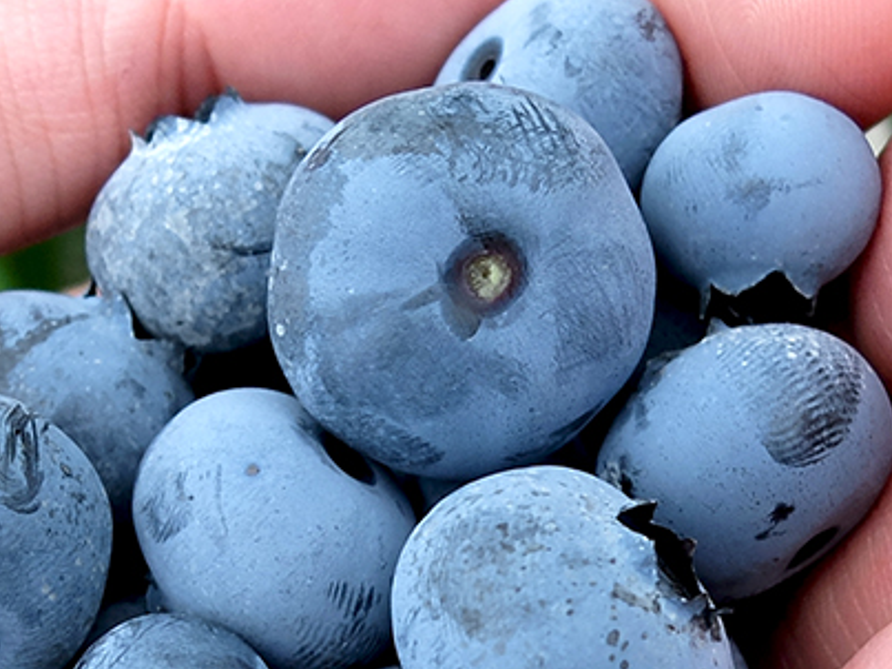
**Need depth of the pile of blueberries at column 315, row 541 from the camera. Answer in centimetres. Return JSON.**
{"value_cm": 17.2}

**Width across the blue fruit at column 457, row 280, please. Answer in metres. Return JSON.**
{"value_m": 0.022}

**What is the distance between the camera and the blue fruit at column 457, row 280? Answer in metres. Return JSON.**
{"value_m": 0.169}

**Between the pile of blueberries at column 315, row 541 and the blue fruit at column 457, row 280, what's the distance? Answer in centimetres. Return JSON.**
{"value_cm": 1.7}

